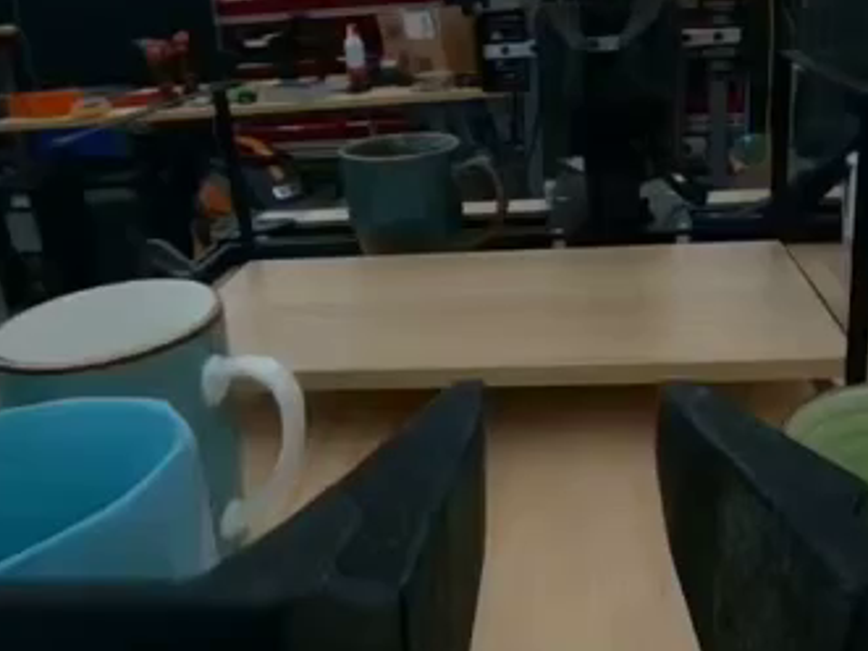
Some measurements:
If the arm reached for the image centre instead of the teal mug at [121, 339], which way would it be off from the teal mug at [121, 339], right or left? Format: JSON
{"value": "right"}

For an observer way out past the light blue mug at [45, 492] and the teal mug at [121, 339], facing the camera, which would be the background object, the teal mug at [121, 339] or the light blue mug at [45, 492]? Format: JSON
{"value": "the light blue mug"}

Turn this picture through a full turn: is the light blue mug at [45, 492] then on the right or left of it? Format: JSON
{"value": "left"}

